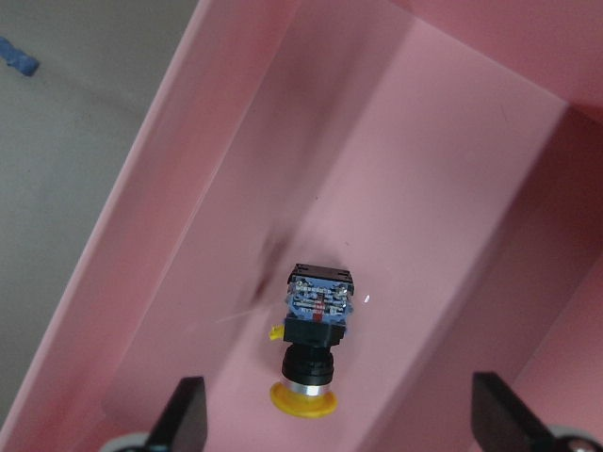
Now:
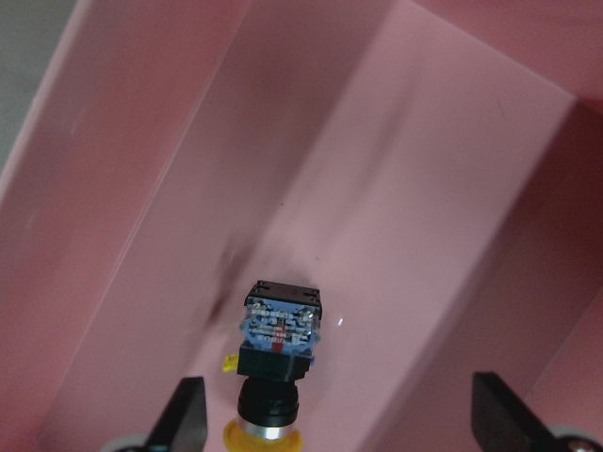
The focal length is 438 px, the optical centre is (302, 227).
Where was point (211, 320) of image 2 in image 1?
[256, 298]
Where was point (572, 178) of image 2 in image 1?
[565, 172]
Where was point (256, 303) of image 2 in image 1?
[299, 281]
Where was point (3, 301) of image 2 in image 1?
[105, 277]
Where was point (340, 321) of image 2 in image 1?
[367, 298]
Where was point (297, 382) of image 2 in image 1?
[332, 349]
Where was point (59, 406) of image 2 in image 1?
[124, 375]
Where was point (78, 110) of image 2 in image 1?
[171, 123]
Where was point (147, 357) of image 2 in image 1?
[200, 331]
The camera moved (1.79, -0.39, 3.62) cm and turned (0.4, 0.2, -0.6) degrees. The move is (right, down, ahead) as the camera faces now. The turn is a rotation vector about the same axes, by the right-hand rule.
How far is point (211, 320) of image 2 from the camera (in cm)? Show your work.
Match in image 1: (256, 298)
Lens distortion: small
Without the rotation = (256, 298) rotated by (-0.4, -0.2, 0.6) degrees = (254, 301)
Disparity in x = 254 - 211 = 43 px
Pixels from centre = 254 - 302 = -48 px
Depth = (focal length · move right - pixels from centre · move ahead) / disparity = (438 · 1.79 - (-48) · 3.62) / 43 = (784.02 - (-173.76)) / 43 = 957.78 / 43 = 22.3 cm
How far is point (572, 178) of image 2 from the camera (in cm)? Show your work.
Match in image 1: (565, 172)
Lens distortion: small
Without the rotation = (565, 172) rotated by (-0.4, -0.2, 0.6) degrees = (563, 178)
Disparity in x = 563 - 572 = -9 px, too small to triangulate
Depth by eye ≈ 21.2 cm
